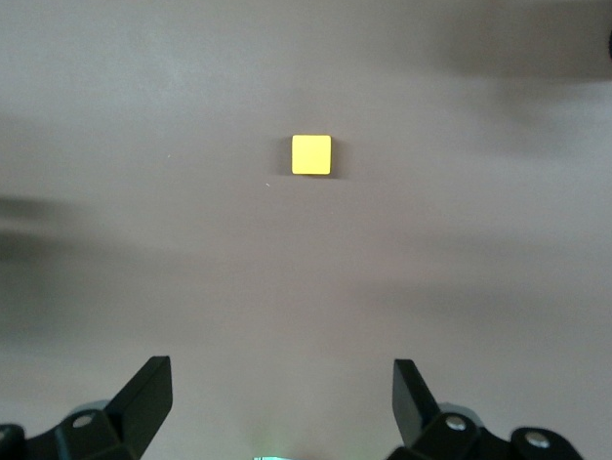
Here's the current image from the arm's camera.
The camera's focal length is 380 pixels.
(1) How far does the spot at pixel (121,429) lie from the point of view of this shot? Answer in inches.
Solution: 4.5 inches or so.
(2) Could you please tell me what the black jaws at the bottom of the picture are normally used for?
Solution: Gripping and picking up objects
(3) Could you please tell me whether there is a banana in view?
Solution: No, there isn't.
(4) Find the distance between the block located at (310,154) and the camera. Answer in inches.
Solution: I'd estimate 19.2 inches.
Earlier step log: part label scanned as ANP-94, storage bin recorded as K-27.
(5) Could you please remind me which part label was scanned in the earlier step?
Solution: The part label scanned was ANP-94.
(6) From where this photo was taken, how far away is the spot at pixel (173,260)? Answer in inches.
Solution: The spot at pixel (173,260) sits about 22.8 inches away.
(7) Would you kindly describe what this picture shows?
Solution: A small yellow block sits on a plain grey surface, with two black gripper fingers reaching in from the bottom edge.
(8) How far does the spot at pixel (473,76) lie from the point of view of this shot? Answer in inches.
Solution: Estimated at 19.6 inches.
